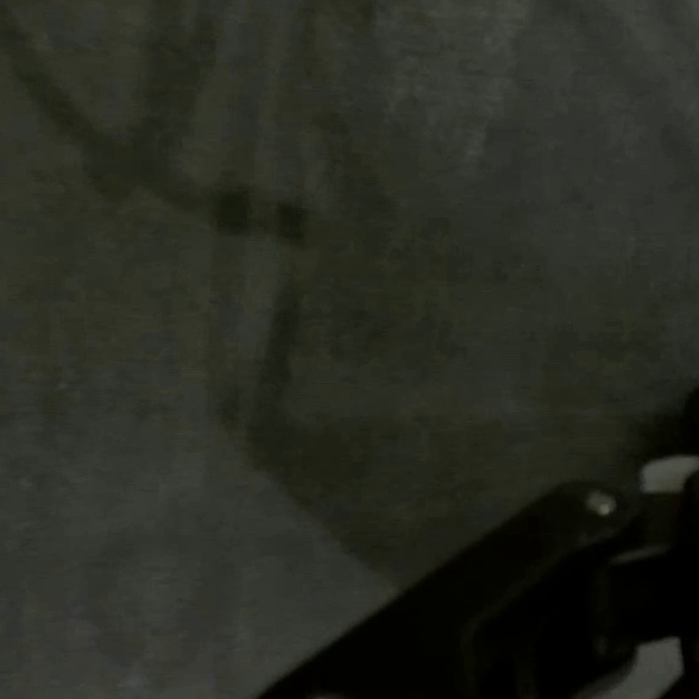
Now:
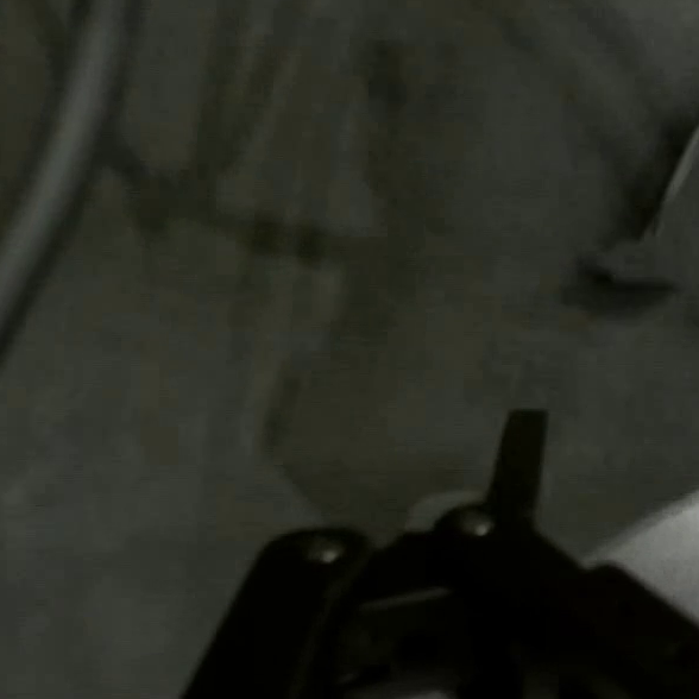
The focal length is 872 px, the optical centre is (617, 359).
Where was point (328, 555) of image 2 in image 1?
on the gripper
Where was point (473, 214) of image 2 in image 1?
[549, 375]
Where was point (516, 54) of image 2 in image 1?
[577, 216]
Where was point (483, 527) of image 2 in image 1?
on the gripper
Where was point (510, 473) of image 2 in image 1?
on the gripper
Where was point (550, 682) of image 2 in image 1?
on the gripper
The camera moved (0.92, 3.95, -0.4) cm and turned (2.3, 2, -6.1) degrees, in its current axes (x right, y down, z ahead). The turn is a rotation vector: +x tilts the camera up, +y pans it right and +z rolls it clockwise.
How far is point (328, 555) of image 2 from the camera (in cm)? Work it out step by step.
Match in image 1: it moves with the camera, so can't triangulate
Depth ≈ 10.7 cm
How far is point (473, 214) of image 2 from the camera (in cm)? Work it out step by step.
Match in image 1: (549, 375)
Lens distortion: small
Corrected for the turn = (549, 375) rotated by (-2.3, -2, 6.1) degrees = (515, 401)
Shift in y = 401 − 214 = 187 px
Pixels from centre = 401 − 359 = 42 px
Depth = (focal length × move down − pixels from centre × move ahead) ÷ shift = (872 × 3.95 − 42 × (-0.4)) ÷ 187 = (3444.4 − (-16.8)) ÷ 187 = 3461.2 ÷ 187 = 18.5 cm
